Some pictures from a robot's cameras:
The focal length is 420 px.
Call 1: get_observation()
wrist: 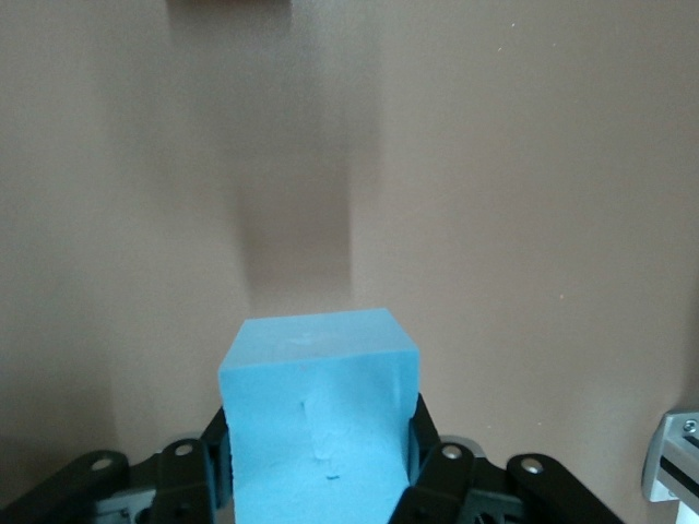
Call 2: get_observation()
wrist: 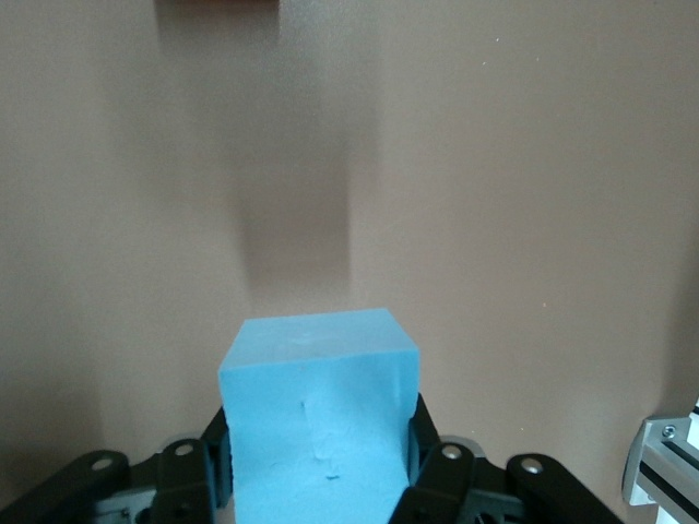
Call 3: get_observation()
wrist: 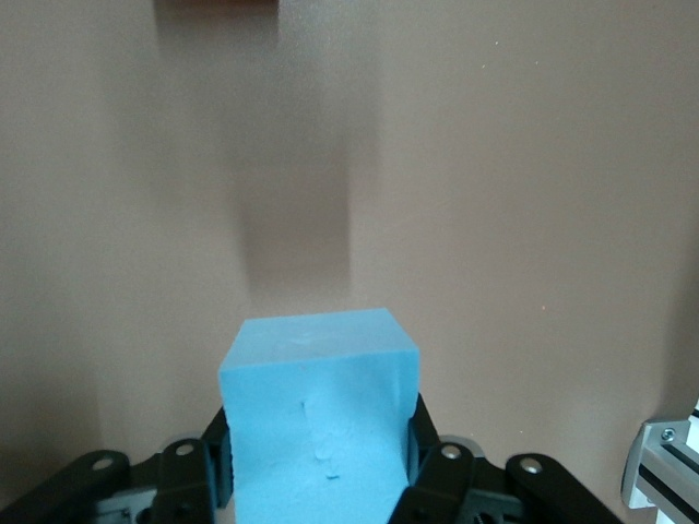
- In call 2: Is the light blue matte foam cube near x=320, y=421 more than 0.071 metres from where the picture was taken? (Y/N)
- Y
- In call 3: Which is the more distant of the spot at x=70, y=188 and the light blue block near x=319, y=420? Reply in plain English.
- Farther: the spot at x=70, y=188
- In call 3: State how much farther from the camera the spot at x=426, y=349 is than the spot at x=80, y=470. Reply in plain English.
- Looks like 0.190 metres.
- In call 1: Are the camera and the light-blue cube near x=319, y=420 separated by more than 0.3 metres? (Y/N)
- N
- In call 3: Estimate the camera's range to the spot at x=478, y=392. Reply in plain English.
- Looks like 0.308 metres.
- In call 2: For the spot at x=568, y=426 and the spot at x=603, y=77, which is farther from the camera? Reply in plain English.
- the spot at x=568, y=426
